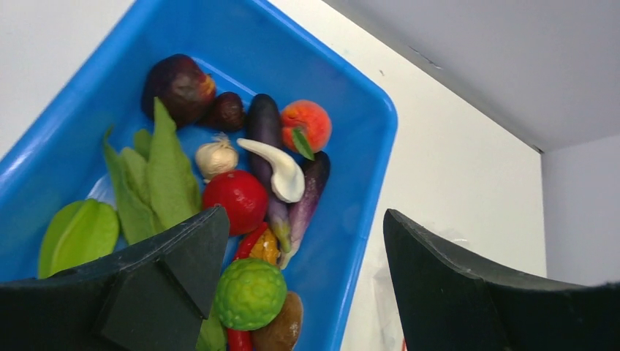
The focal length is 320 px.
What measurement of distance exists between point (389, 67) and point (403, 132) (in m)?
0.14

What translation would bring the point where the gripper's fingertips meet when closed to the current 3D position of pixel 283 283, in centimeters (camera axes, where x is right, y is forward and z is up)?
(-2.7, 17.8, -9.1)

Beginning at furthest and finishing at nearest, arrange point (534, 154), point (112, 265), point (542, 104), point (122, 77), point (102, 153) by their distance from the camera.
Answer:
point (534, 154) > point (542, 104) > point (102, 153) > point (122, 77) > point (112, 265)

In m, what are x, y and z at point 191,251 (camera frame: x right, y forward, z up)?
(-0.042, 0.108, -0.025)

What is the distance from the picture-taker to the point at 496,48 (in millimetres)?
643

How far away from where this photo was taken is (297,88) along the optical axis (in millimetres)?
421

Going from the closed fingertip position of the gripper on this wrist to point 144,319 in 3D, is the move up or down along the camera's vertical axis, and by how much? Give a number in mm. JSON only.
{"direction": "down", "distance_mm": 19}

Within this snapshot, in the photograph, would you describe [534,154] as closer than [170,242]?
No

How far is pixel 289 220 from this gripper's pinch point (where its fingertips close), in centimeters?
25.4

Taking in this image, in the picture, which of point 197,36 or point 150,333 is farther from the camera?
point 197,36

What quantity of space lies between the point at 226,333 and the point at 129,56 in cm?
28.6

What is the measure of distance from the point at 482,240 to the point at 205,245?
0.67 meters

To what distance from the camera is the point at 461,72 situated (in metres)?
0.71

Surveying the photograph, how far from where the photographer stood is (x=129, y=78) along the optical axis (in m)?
0.30

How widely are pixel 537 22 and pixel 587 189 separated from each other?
0.45 m

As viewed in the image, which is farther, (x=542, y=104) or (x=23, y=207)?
(x=542, y=104)

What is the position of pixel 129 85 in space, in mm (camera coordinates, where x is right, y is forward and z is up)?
(-184, 313, 94)

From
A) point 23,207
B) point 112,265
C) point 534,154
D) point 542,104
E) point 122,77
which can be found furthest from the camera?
point 534,154

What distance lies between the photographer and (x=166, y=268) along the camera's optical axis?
90mm

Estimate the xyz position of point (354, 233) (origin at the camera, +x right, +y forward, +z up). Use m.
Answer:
(0.045, 0.352, -0.060)

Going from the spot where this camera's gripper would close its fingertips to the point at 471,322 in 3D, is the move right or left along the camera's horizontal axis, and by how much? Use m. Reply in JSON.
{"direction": "right", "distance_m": 0.037}

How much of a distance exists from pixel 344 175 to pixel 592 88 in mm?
649

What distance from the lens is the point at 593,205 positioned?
752 millimetres

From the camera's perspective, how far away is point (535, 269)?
28.93 inches

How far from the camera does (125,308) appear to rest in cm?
7.1

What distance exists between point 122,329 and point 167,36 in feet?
1.15

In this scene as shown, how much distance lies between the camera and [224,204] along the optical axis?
34.1 centimetres
